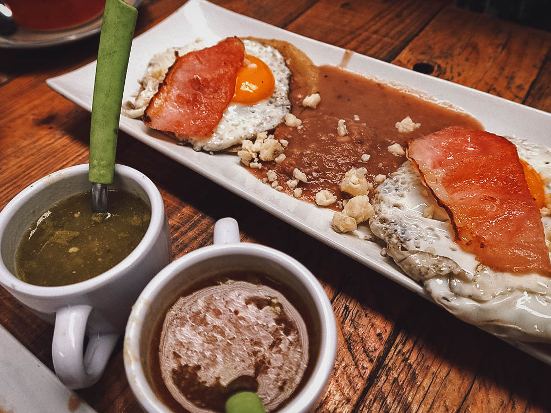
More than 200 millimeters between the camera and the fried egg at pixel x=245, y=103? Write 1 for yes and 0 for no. 1
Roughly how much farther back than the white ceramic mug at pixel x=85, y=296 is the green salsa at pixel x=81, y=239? Relative to the white ceramic mug at pixel x=85, y=296, the green salsa at pixel x=81, y=239 is further back by 24 millimeters.
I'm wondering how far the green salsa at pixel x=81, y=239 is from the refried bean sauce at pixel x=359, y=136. The actual distance between the refried bean sauce at pixel x=359, y=136 and the green salsa at pixel x=81, y=239 is close to 155 millimeters.
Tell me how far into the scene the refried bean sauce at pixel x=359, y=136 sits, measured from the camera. Looking through the camera, the refried bean sauce at pixel x=359, y=136 is about 271 millimeters away.
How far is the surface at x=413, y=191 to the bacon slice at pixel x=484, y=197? The surface at x=413, y=191 and the bacon slice at pixel x=484, y=197 are 30 millimeters apart.
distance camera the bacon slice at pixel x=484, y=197 The bacon slice at pixel x=484, y=197 has a depth from the camera of 208 millimeters.
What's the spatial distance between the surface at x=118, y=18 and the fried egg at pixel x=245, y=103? Taking depth into account, the surface at x=118, y=18 and the fried egg at pixel x=245, y=103 are 115 millimeters apart.
